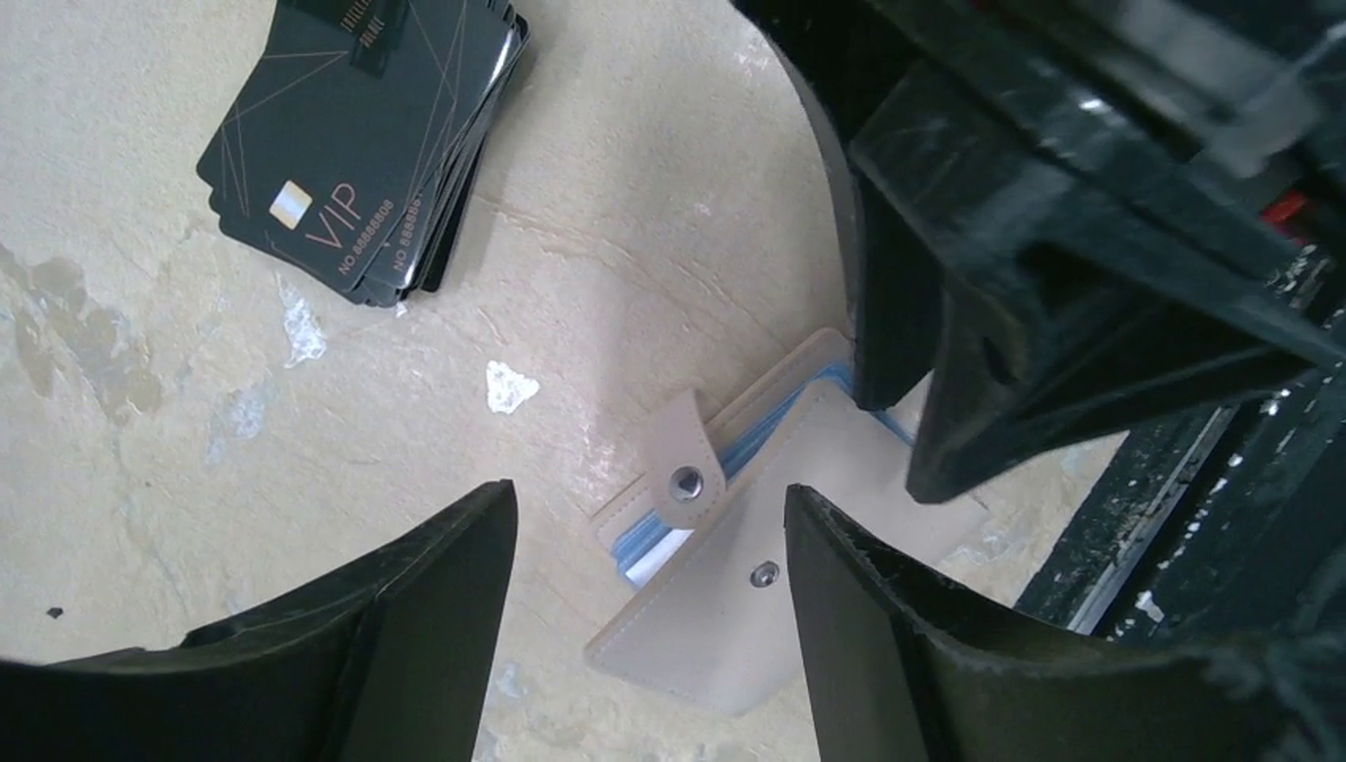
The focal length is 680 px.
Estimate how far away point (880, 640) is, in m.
0.078
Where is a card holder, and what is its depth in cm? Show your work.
Location: (699, 642)
Opposite edges: (603, 670), (897, 431)
Span in pixels = sqrt((897 - 603)^2 + (670 - 431)^2) = 379 px
True span ≈ 10.7 cm
Distance = focal length * true span / span in pixels = 680 * 10.7 / 379 = 19.2 cm
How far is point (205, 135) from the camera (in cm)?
21.0
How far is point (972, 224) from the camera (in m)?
0.065
